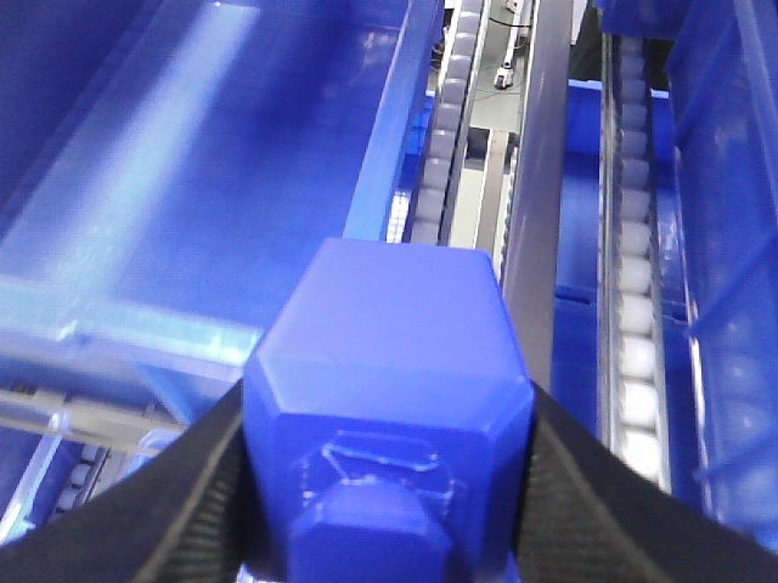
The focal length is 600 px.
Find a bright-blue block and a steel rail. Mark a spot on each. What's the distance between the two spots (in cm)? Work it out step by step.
Bright-blue block: pixel (389, 364), depth ≈ 8.8 cm
Steel rail: pixel (536, 181), depth ≈ 47.6 cm
Offset across the image ≈ 14.4 cm
Depth offset = 47.6 − 8.8 = 38.8 cm
Distance = √(offset across the image² + depth offset²) = √(14.4² + 38.8²) = 41.4 cm
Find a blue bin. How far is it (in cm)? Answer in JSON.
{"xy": [218, 158], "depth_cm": 52.5}
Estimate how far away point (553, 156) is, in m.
0.49
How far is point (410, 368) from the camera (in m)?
0.09
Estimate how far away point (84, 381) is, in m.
0.36
